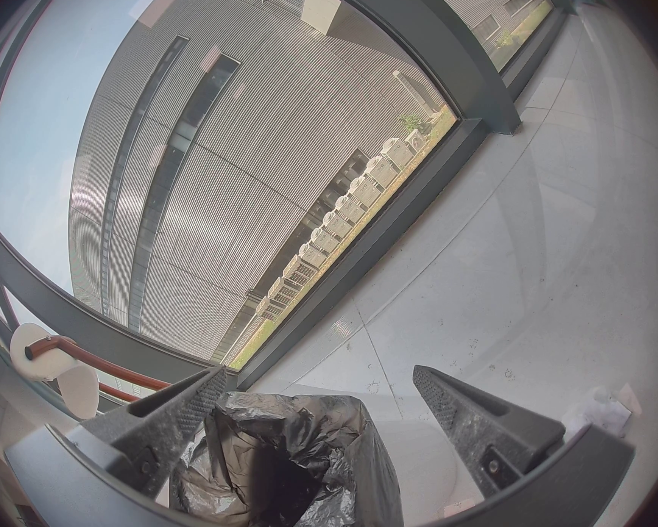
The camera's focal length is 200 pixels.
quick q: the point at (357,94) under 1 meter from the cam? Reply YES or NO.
YES
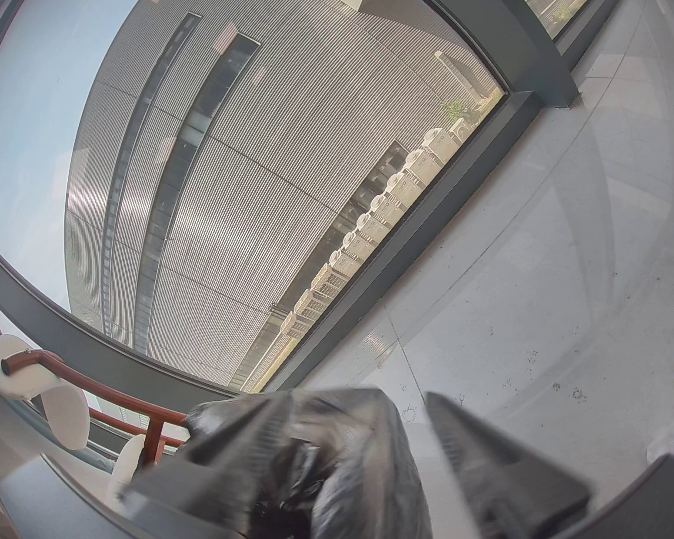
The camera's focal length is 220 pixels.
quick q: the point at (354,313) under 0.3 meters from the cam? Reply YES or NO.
NO
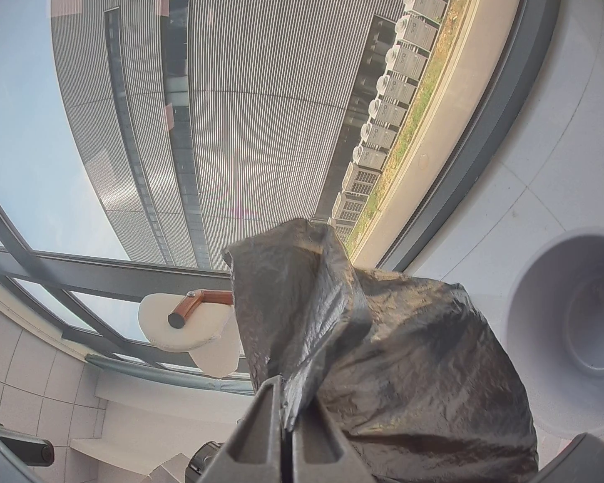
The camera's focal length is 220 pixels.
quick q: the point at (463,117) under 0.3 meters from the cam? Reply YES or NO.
NO
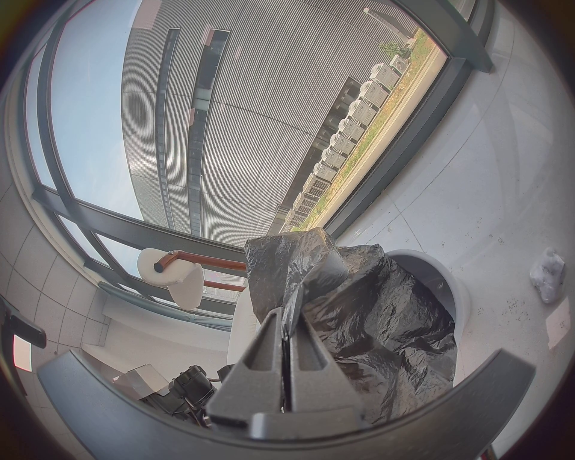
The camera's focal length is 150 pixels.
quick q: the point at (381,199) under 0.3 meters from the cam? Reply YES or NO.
NO
